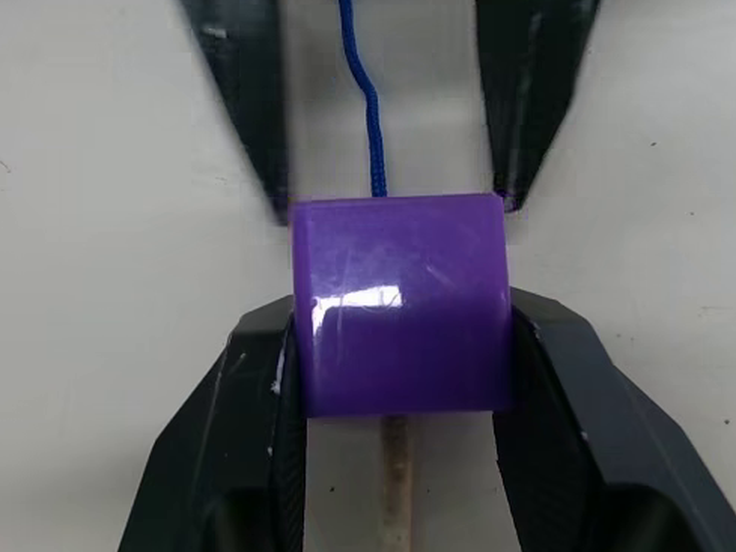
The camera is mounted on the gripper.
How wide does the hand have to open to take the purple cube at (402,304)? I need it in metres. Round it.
0.03 m
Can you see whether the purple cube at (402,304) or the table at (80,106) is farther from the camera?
the table
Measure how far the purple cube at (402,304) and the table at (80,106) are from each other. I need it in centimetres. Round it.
8 cm
